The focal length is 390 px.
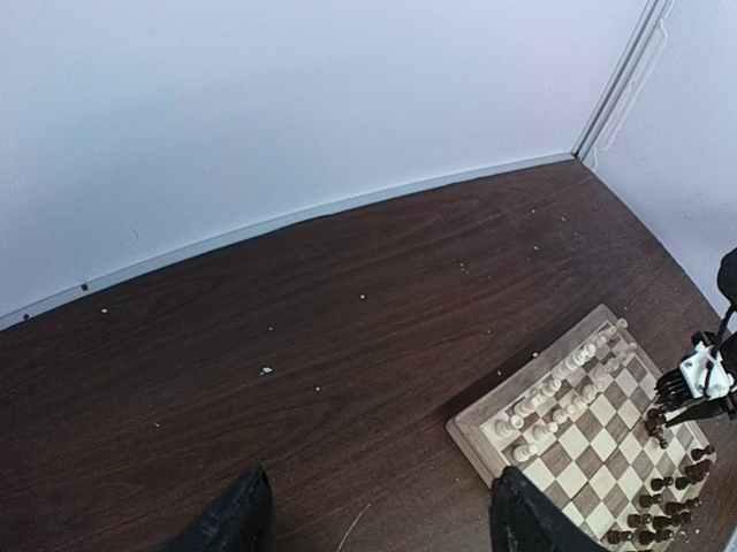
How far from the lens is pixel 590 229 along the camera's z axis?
0.60m

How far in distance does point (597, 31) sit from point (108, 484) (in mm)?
927

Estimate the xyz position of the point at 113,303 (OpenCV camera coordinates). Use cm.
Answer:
(-31.2, 1.8, 38.5)

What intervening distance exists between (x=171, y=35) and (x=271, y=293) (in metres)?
0.29

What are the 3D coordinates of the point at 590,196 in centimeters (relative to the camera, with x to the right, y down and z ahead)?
(41.3, -18.0, 66.9)

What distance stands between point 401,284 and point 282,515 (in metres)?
0.29

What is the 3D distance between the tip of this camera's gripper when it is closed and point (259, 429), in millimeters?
284

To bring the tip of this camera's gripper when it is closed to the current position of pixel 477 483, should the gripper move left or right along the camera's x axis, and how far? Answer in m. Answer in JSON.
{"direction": "right", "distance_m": 0.096}

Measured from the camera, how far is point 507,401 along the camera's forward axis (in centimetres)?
37.0

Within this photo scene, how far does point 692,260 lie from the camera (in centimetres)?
62.3

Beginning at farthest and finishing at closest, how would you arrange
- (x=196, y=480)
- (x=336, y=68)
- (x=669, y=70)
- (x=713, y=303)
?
(x=713, y=303) → (x=669, y=70) → (x=336, y=68) → (x=196, y=480)

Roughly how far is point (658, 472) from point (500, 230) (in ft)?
1.31

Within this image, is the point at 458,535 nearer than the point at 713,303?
Yes

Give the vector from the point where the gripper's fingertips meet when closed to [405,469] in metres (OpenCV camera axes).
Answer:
(0.025, 0.119, 0.247)

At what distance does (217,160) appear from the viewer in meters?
0.39

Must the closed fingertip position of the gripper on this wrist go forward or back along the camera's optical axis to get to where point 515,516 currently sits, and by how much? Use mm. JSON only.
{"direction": "back", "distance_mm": 18}

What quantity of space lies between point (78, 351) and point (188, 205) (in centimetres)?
21.5

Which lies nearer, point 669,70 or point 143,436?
point 143,436

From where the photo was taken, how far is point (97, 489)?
0.882 ft

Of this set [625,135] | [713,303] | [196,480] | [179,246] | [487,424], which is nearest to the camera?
[196,480]

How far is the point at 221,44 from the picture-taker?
293 millimetres

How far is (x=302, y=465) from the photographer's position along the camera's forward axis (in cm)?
32.8

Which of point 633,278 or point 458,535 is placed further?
point 633,278

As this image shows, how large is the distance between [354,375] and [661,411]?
0.38m

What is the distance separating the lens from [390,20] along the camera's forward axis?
0.36m

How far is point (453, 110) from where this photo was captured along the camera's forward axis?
518 millimetres

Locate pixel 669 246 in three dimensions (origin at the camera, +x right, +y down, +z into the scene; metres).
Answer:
(0.620, -0.088, 0.666)
